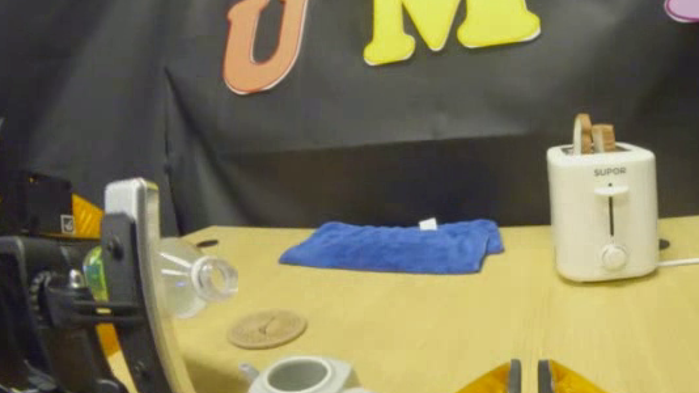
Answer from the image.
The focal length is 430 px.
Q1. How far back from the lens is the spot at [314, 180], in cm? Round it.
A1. 92 cm.

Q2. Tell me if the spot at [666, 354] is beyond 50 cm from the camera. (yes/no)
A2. No.

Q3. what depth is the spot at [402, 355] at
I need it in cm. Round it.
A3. 35 cm.

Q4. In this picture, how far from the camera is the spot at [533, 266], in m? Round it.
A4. 0.51 m from the camera.

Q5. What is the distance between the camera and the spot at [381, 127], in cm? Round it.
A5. That's 80 cm.

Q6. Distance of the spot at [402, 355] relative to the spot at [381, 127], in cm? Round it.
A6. About 54 cm apart.

